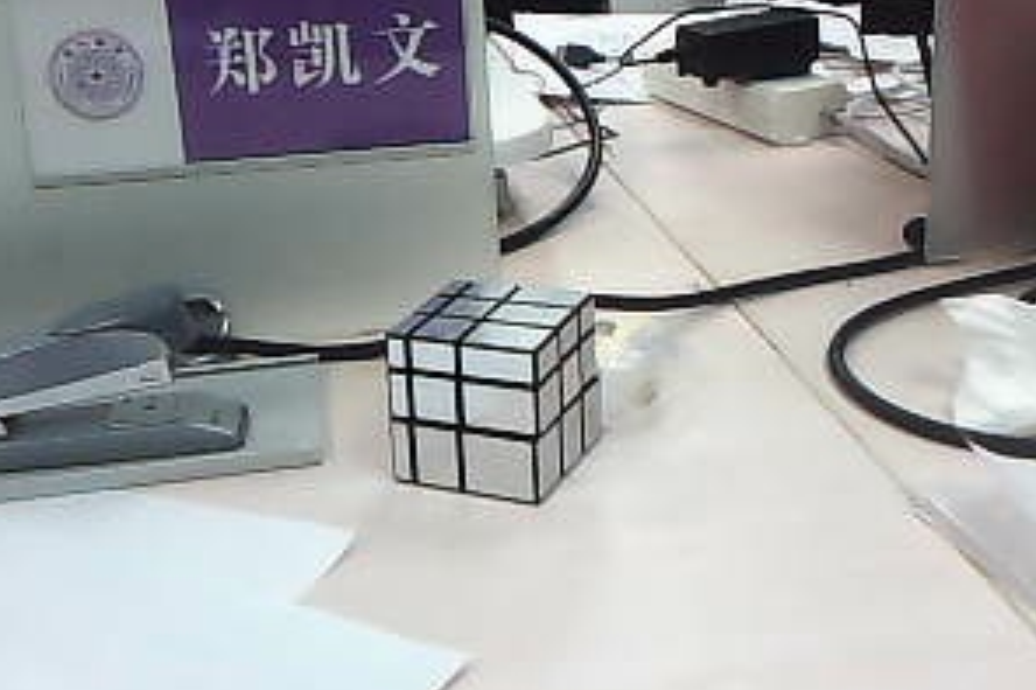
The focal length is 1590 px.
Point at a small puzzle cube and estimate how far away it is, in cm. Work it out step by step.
Position in the image: (488, 366)
Opposite edges: (493, 285), (493, 495)
Apparent span = 495 - 285 = 210 px
Physical span ~ 7.5 cm
Depth = focal length * physical span / apparent span = 1590 * 7.5 / 210 = 56.8 cm
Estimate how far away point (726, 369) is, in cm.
64.4
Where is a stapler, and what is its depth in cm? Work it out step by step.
Position in the image: (85, 390)
Opposite edges: (43, 332), (56, 468)
Apparent span = sqrt((56 - 43)**2 + (468 - 332)**2) = 137 px
Physical span ~ 4.9 cm
Depth = focal length * physical span / apparent span = 1590 * 4.9 / 137 = 56.9 cm
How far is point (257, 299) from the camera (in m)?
0.68
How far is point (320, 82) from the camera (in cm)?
65.0
